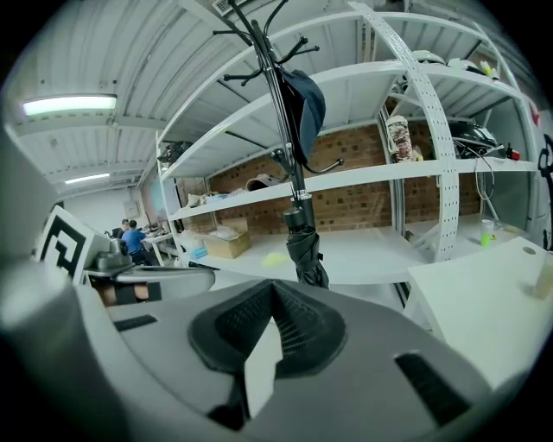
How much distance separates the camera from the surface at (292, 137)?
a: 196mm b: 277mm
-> b
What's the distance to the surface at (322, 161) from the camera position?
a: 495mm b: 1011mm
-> b
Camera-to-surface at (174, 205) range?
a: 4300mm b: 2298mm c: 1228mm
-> c
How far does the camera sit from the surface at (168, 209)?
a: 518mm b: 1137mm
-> b
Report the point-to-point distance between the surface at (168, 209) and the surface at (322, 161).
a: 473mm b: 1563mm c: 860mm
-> b
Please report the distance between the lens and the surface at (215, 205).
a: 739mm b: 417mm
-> a
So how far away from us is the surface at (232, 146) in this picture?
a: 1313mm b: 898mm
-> b
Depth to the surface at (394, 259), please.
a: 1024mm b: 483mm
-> b
